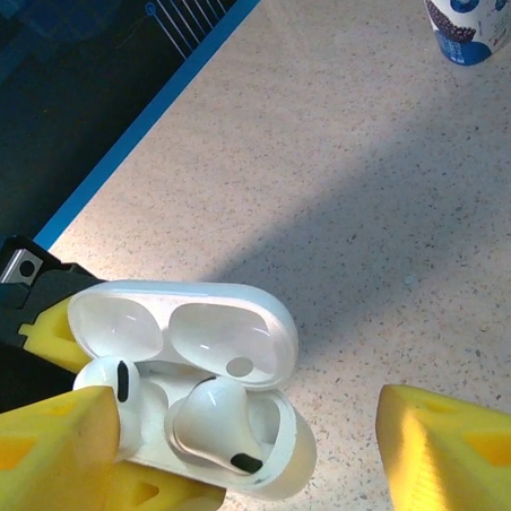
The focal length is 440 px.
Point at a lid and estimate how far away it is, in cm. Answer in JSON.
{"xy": [232, 330], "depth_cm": 9.3}
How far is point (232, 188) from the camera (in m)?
0.50
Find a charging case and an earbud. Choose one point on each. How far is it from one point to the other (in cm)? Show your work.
Charging case: at (187, 332), depth ≈ 9.9 cm
Earbud: at (207, 425), depth ≈ 9.0 cm
Gap in the image plane ≈ 1.8 cm
Depth gap = 9.9 − 9.0 = 0.9 cm
Straight-line distance = √(gap in the image plane² + depth gap²) = √(1.8² + 0.9²) = 2.0 cm
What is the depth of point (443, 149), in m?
0.39
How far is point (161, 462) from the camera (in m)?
0.10
